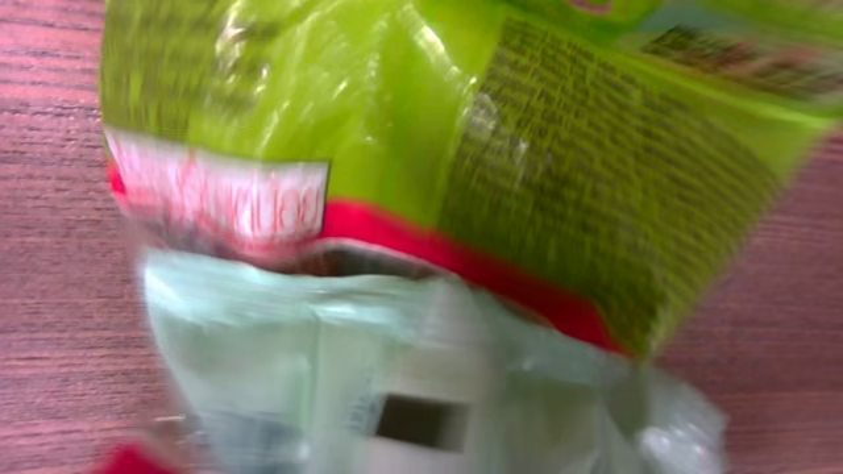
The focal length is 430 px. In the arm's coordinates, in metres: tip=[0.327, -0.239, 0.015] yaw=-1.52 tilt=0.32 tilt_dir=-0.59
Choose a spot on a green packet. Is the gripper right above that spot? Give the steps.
Green packet: pixel (548, 145)
Going straight down, the gripper lands at: (416, 384)
Gap right in the image ≈ 0.039 m
Gap up in the image ≈ 0.054 m
Image right, in the arm's axes = (cos(yaw), sin(yaw)) = (cos(-1.52), sin(-1.52)) = (0.051, -0.999)
Image up, in the arm's axes = (-sin(yaw), cos(yaw)) = (0.999, 0.051)
Move = gap right * image right + gap up * image up = 0.039 * (0.051, -0.999) + 0.054 * (0.999, 0.051) = (0.056, -0.036) m
Target = tip + move = (0.327, -0.239) + (0.056, -0.036) = (0.383, -0.275) m
Distance to move = sqrt(0.056^2 + (-0.036)^2) = 0.067 m
Lined up (within 0.02 m)? 0.067 >= 0.02, so no
